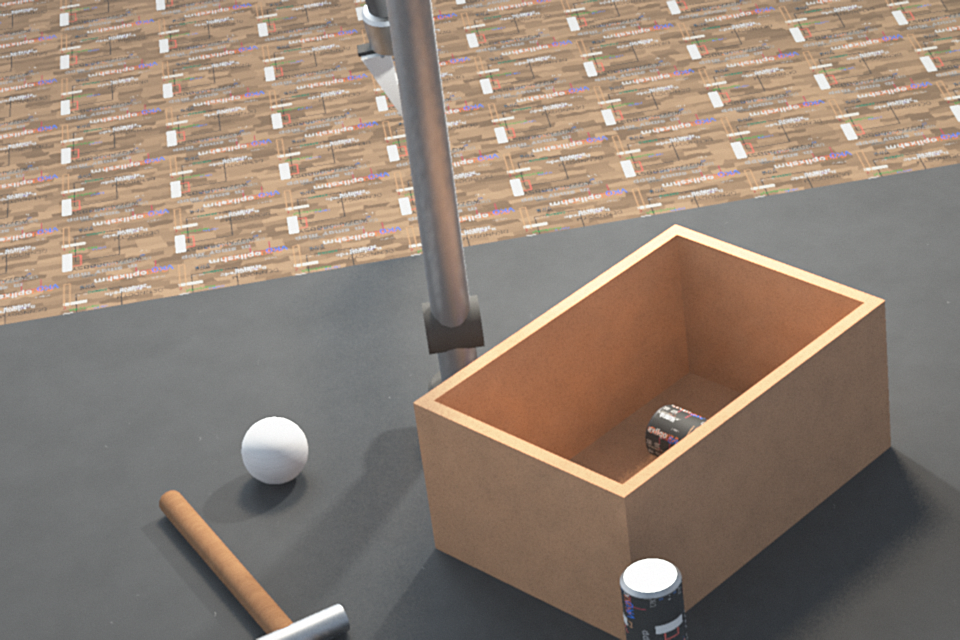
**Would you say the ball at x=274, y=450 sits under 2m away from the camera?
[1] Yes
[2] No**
2

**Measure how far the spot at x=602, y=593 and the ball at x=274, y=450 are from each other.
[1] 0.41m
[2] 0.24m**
1

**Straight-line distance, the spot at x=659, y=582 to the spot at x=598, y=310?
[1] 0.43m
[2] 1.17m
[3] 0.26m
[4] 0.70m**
1

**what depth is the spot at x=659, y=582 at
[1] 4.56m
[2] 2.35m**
2

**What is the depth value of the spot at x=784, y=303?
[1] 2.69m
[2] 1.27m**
1

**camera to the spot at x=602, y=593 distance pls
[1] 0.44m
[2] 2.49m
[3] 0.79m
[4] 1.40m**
2

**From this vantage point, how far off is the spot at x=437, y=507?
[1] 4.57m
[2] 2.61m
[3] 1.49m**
2

